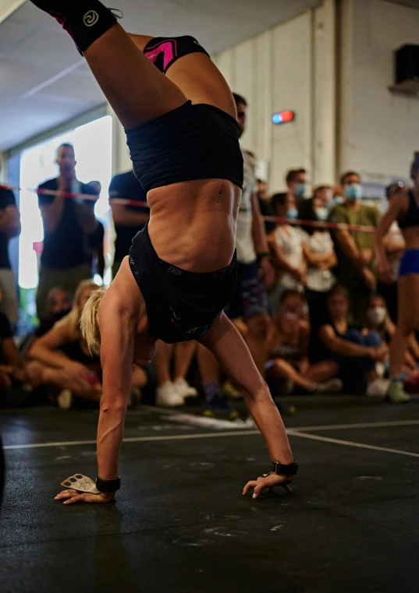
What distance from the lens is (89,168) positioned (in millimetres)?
13523

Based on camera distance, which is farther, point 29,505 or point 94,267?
point 94,267

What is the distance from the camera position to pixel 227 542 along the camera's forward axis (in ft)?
5.94

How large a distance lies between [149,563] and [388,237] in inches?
243

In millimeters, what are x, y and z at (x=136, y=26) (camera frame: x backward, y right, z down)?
(-9586, -944, -3476)

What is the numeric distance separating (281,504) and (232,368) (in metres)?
0.45

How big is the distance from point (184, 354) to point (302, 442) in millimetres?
2125

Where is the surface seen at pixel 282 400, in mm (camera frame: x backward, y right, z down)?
(-5715, 557, 803)

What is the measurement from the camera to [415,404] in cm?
541

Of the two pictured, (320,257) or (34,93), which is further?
(34,93)

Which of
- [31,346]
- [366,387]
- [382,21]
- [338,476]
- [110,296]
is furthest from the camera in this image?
[382,21]

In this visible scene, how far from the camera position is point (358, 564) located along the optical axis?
165cm

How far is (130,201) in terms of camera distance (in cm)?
527

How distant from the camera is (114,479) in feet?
7.28

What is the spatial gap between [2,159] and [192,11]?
36.3ft

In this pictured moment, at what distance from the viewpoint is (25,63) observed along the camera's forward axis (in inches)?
462

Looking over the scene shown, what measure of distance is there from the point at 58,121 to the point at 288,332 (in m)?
11.3

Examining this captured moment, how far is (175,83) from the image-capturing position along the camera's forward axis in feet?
6.91

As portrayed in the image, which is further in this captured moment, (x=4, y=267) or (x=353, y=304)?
(x=353, y=304)

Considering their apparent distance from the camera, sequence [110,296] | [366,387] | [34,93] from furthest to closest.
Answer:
[34,93] > [366,387] > [110,296]

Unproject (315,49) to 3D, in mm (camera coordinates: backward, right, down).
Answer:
(-9461, 1349, -3143)

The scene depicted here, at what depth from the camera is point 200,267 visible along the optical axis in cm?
217

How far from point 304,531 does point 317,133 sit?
317 inches
